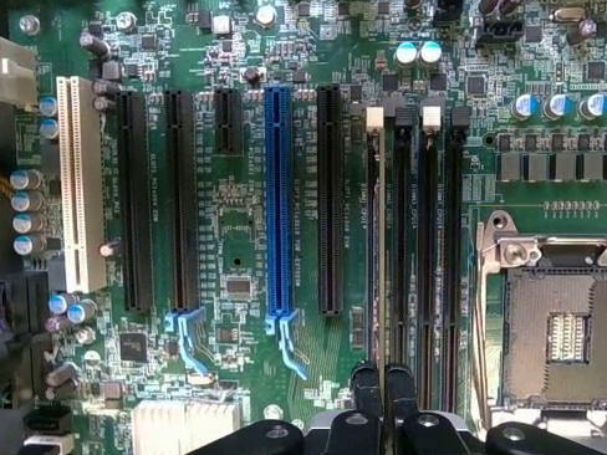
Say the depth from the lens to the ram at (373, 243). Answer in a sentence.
Its depth is about 19.8 cm.

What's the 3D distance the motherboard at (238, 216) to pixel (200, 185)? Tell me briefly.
Roughly 2.0 cm.

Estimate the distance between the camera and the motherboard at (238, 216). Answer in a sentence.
The motherboard at (238, 216) sits about 20.7 cm away.

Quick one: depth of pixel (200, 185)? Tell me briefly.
Maybe 20.8 cm.

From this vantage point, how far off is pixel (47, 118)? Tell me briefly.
Approximately 21.1 cm.

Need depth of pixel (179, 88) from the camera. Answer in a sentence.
The depth is 20.6 cm.

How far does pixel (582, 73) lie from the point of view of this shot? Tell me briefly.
Roughly 18.3 cm from the viewpoint.

